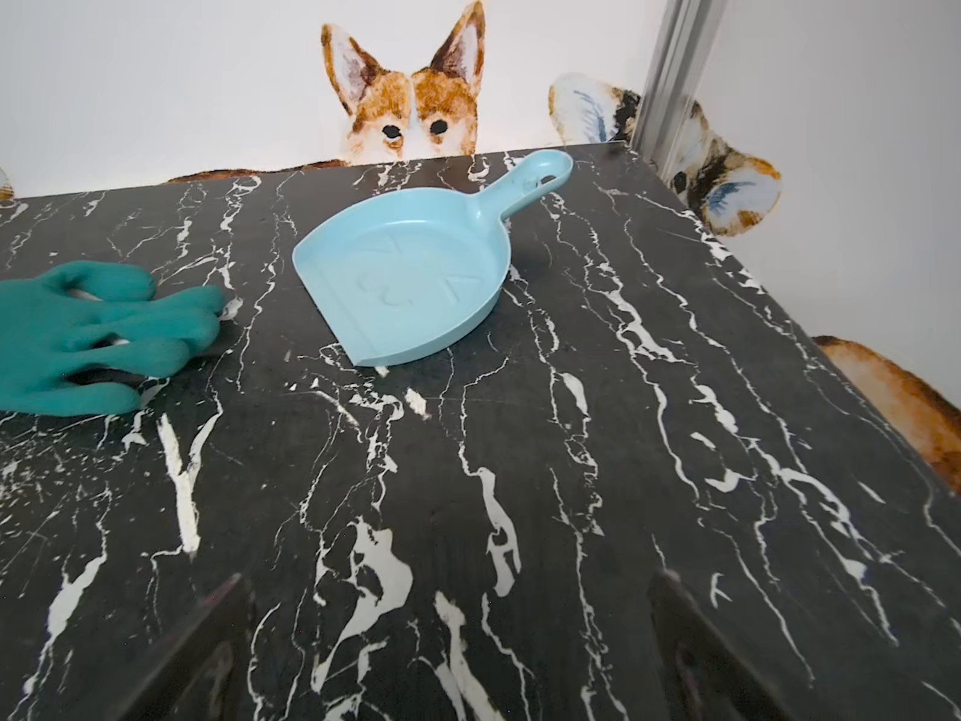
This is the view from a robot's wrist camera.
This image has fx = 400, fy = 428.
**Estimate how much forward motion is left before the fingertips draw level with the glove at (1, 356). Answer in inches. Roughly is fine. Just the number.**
5

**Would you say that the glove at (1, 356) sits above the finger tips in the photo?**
yes

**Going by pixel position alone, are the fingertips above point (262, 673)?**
yes

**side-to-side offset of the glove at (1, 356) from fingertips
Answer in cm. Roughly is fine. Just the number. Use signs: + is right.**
-25

